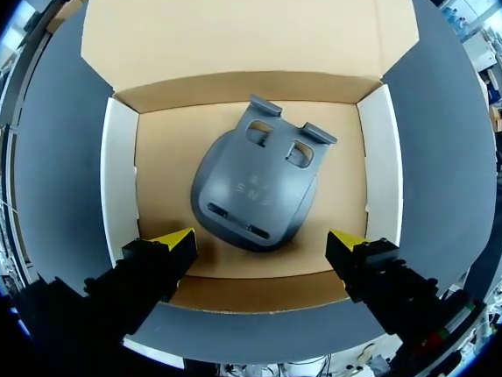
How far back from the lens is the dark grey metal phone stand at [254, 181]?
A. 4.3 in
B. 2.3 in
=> A
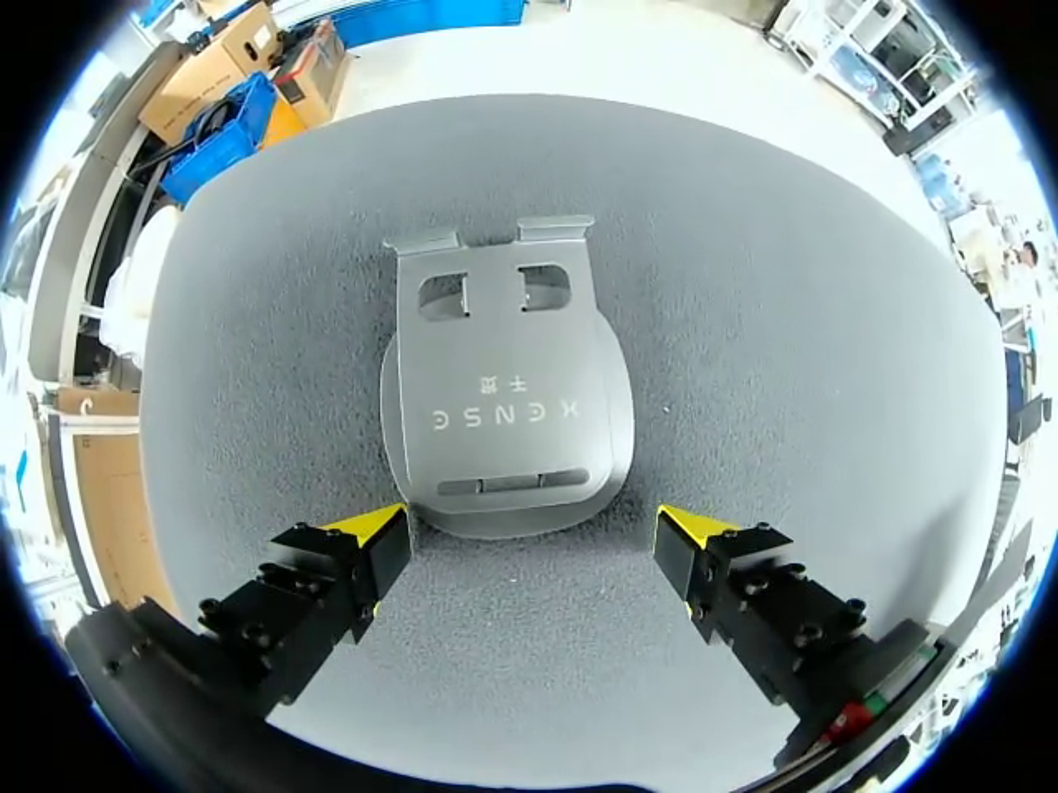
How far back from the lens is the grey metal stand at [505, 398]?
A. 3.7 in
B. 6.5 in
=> A
